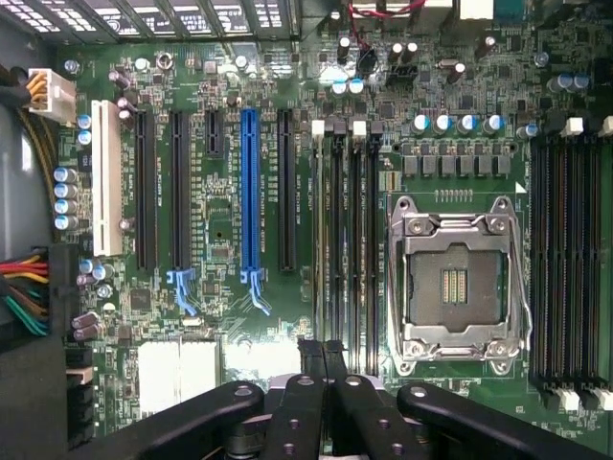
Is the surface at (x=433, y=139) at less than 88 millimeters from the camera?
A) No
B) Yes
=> A) No
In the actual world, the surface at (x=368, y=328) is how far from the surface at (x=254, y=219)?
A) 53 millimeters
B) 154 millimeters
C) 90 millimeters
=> C) 90 millimeters
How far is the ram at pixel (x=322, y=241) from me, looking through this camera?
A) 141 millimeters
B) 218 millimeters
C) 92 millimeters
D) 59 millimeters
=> B) 218 millimeters
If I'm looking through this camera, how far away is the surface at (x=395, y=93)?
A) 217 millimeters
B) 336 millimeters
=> A) 217 millimeters
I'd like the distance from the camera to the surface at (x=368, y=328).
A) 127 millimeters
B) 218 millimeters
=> B) 218 millimeters
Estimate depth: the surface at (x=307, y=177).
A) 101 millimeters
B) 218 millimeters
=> B) 218 millimeters
